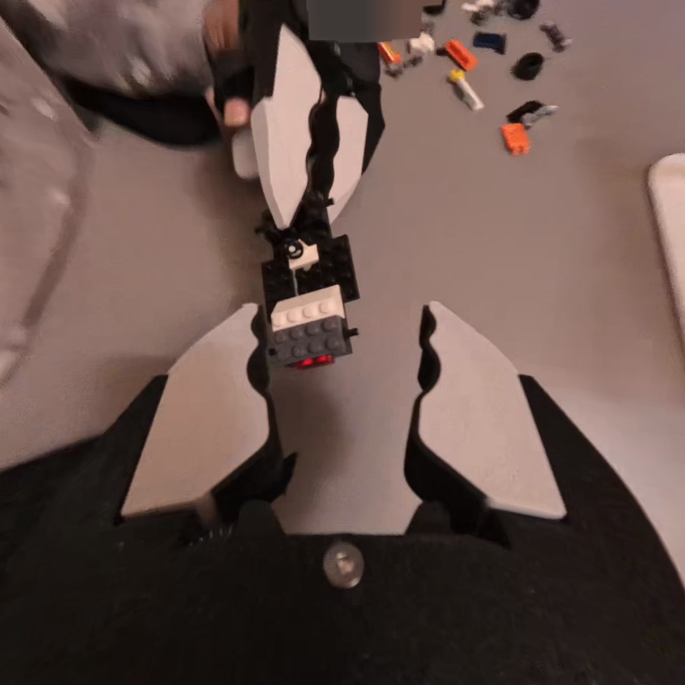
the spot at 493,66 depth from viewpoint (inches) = 12
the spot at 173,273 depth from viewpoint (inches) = 10
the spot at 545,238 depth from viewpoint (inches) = 10
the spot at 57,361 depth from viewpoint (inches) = 10
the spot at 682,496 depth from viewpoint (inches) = 9
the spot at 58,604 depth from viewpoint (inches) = 2
